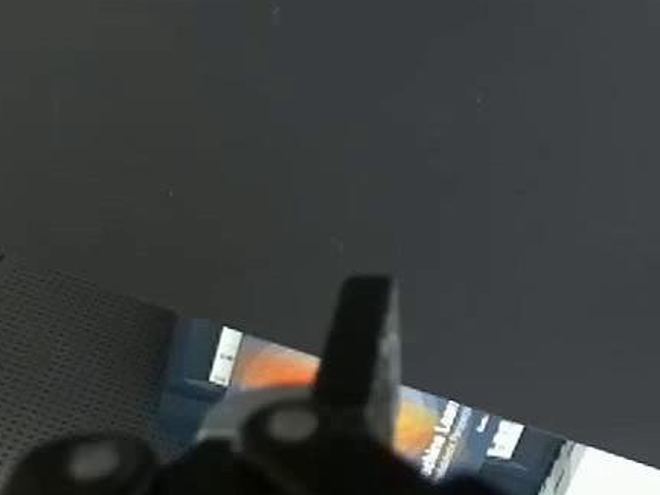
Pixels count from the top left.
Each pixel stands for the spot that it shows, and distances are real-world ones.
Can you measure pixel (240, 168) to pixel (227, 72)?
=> 56 millimetres
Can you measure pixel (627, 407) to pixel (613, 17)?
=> 246 millimetres
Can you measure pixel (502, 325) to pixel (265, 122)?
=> 178 millimetres
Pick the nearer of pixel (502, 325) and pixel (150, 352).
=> Pixel (502, 325)
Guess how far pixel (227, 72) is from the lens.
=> 592 millimetres
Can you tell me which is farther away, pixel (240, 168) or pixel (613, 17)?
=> Pixel (240, 168)
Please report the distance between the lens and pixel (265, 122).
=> 602 millimetres
